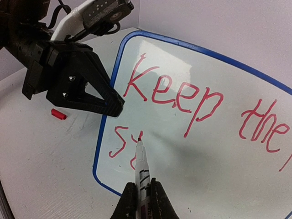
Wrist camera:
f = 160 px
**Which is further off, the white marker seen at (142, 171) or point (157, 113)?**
point (157, 113)

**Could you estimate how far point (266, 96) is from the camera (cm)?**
11.1 cm

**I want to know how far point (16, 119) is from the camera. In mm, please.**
300 mm

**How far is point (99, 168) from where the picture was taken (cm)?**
20.0 cm

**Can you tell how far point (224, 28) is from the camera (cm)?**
46.3 cm

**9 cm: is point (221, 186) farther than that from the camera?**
yes

